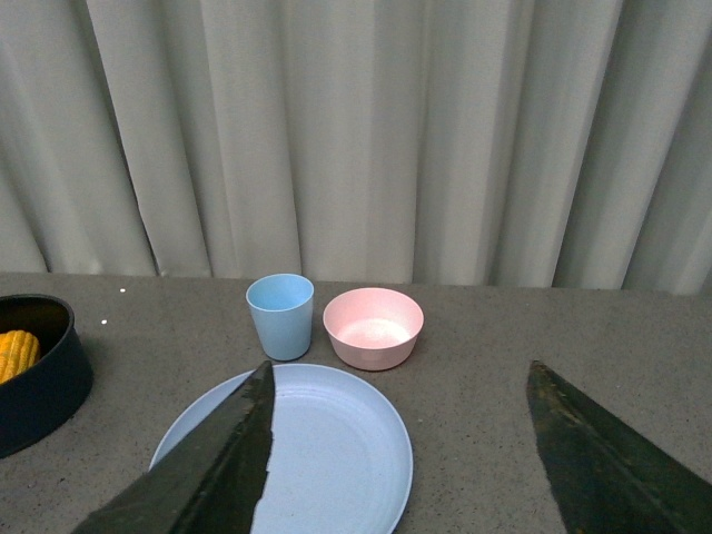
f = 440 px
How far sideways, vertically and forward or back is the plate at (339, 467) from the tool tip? 2 cm left / 28 cm down / 18 cm forward
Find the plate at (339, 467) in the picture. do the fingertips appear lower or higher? higher
